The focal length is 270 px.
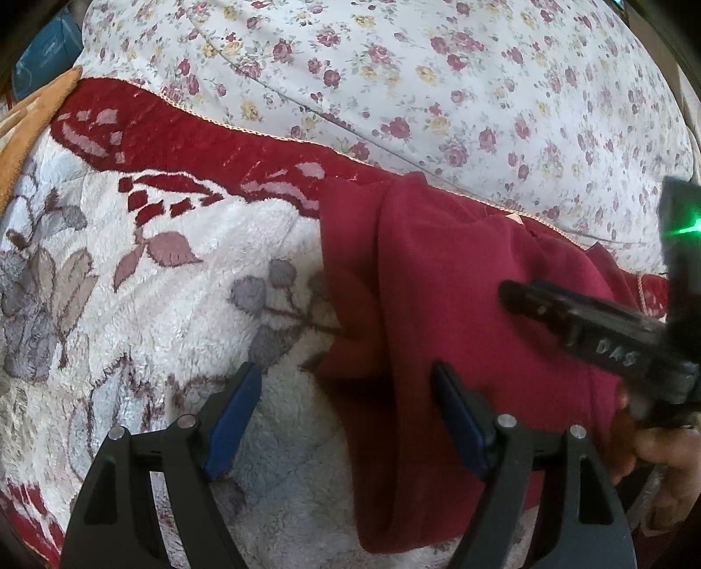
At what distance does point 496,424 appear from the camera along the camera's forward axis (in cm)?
6.5

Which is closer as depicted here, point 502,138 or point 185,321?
point 185,321

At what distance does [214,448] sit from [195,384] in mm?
50

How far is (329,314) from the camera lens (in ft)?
0.489

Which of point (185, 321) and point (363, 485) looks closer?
point (363, 485)

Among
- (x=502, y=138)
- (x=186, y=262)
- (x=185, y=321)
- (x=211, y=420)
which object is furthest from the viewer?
(x=502, y=138)

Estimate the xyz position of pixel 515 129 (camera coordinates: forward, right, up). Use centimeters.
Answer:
(24.3, 21.3, 20.7)

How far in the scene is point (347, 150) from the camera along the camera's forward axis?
11.09 inches

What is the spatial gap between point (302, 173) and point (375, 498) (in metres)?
0.236

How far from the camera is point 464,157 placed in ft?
0.894

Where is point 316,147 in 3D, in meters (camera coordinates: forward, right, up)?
(0.267, -0.033, 0.163)

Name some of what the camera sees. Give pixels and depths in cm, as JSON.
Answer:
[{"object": "fleece blanket", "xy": [154, 315], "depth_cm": 12.9}, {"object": "folded red garment", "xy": [460, 298], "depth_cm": 13.0}]

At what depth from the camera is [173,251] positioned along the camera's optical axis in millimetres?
160

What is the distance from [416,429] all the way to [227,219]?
18.0cm

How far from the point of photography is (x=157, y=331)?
0.124 m

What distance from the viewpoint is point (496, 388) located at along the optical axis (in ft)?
0.363

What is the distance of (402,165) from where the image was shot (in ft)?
0.943

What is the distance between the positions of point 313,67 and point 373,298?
0.888 feet
